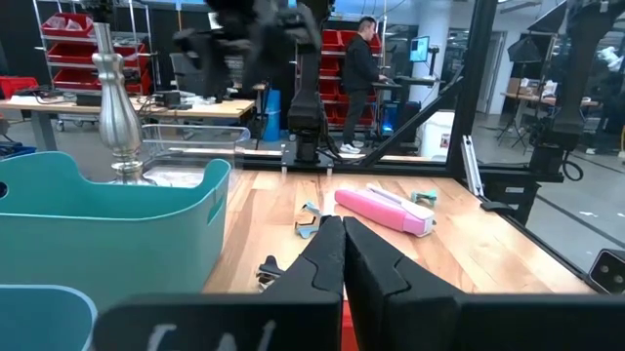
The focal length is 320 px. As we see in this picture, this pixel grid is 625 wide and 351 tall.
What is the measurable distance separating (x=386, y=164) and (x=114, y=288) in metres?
0.649

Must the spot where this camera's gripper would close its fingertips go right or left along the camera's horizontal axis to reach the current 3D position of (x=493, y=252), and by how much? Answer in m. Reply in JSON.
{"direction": "right", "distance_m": 0.253}

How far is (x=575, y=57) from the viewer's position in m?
0.695

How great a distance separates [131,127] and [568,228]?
285.5cm

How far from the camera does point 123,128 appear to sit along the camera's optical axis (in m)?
0.477

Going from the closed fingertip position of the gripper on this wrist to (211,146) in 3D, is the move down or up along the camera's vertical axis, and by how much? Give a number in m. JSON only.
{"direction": "up", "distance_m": 0.086}

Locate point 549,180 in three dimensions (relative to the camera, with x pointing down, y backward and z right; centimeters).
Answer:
(0.6, -78.4, 58.7)

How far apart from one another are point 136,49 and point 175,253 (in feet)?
17.484

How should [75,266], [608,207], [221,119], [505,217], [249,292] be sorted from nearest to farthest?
1. [75,266]
2. [249,292]
3. [505,217]
4. [221,119]
5. [608,207]

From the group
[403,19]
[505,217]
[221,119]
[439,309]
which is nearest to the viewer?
[439,309]

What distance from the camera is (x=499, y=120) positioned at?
15.335ft

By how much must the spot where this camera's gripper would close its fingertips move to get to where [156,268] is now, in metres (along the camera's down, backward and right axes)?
(0.062, -0.174, -0.153)

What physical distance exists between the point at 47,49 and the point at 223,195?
4708 mm

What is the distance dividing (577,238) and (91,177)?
387.8cm

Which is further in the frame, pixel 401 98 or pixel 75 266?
pixel 401 98

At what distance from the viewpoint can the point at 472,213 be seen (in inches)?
23.30

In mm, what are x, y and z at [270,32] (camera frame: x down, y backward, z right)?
(-162, -349, -49)

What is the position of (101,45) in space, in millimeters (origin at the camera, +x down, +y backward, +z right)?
(-188, -440, -302)

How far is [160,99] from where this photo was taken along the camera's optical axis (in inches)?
85.60

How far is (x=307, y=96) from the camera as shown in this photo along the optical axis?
70.4 centimetres

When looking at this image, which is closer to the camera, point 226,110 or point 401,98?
point 226,110

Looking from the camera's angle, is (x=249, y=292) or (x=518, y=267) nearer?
(x=249, y=292)

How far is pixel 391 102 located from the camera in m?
4.044

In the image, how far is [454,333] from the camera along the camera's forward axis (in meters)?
0.038

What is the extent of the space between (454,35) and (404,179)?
417.9cm

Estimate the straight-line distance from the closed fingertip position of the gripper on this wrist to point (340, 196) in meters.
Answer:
0.481

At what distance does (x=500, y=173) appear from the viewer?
30.21 inches
